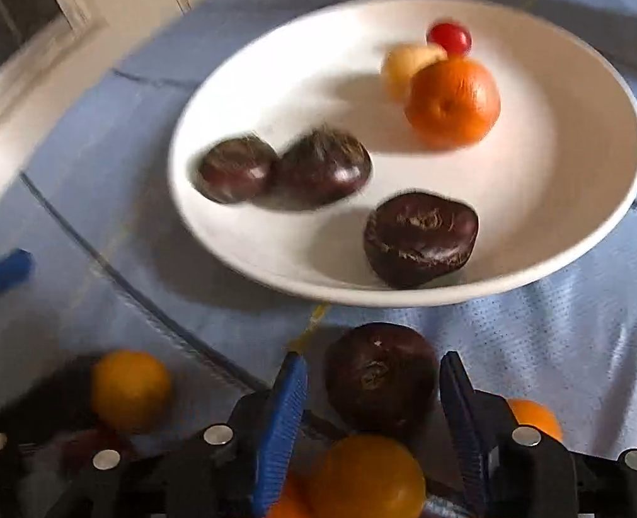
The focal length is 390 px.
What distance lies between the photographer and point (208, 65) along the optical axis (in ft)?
1.117

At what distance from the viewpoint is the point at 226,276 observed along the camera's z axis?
0.194 metres

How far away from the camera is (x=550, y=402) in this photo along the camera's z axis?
120 mm

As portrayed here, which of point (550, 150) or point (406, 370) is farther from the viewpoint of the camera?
point (550, 150)

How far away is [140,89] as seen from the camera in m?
0.362

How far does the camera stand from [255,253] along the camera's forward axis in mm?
168

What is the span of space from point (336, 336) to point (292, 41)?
0.219 meters

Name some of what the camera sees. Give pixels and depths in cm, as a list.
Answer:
- dark fruit [380, 376]: 12.8 cm

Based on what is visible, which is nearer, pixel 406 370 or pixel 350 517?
pixel 350 517

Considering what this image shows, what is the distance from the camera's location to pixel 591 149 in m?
0.154

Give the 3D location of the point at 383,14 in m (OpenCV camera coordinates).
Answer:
(0.044, -0.189, 0.255)

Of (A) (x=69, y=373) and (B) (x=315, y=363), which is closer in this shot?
(A) (x=69, y=373)

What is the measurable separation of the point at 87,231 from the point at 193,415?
0.177 meters

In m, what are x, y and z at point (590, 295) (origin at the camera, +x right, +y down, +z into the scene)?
(0.115, 0.016, 0.136)

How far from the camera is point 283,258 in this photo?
0.562 feet

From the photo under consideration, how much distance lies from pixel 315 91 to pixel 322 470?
0.227 m

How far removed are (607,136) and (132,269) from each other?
27.5cm

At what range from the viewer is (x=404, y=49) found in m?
0.198
